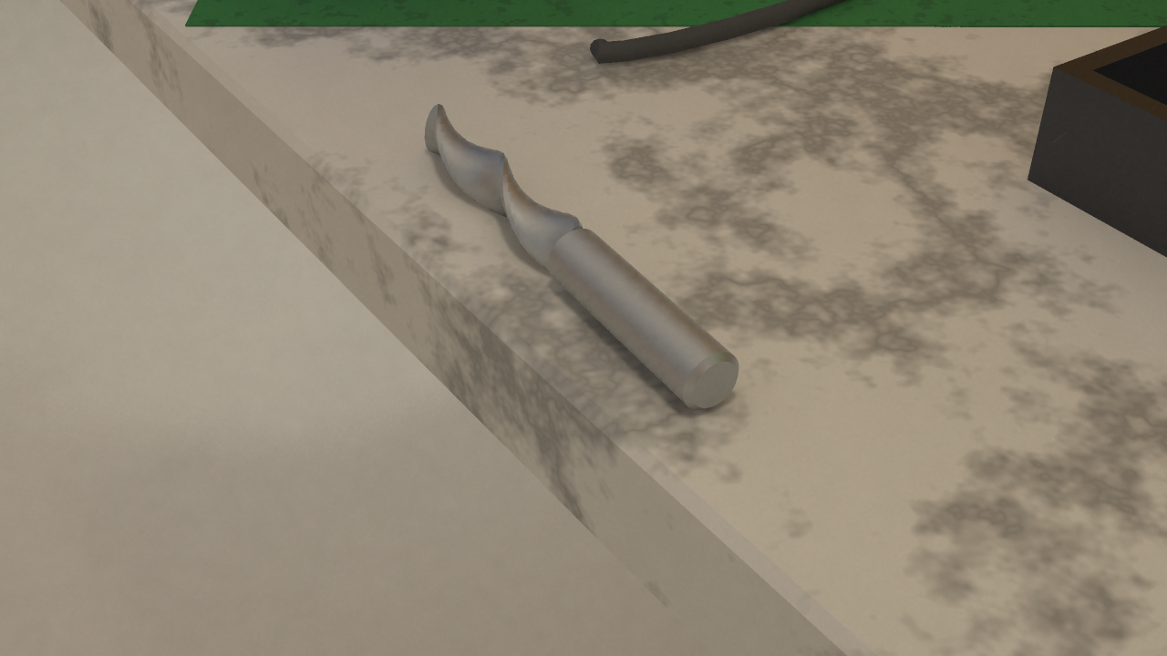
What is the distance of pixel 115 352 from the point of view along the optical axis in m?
1.346

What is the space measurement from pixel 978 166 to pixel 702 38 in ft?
0.253

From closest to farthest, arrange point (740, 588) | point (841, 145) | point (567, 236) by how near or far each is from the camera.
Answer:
point (740, 588)
point (567, 236)
point (841, 145)

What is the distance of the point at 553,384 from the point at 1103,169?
120 millimetres

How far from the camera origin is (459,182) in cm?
27.9

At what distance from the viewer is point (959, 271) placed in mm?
262

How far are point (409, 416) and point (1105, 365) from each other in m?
1.065

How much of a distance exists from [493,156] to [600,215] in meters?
0.024

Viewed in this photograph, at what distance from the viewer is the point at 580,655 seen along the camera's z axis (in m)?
1.052

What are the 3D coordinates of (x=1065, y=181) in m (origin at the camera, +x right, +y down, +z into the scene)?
(0.098, -0.030, 0.281)

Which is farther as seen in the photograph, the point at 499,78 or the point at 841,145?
the point at 499,78

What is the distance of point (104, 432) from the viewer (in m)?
1.252

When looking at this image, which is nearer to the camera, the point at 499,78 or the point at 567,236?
the point at 567,236

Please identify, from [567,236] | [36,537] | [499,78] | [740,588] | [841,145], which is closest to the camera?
[740,588]

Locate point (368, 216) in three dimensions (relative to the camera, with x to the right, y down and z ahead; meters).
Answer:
(-0.043, -0.023, 0.279)

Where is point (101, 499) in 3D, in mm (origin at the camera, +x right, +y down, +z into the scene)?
(-411, 147, 1183)

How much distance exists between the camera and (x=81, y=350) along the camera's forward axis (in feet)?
4.422

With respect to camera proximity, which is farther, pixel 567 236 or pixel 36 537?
pixel 36 537

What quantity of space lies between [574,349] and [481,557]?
2.995 ft

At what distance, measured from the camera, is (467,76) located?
325 millimetres

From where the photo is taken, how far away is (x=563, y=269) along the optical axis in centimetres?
24.8

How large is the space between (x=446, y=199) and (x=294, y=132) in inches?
1.76

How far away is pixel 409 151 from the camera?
297 millimetres
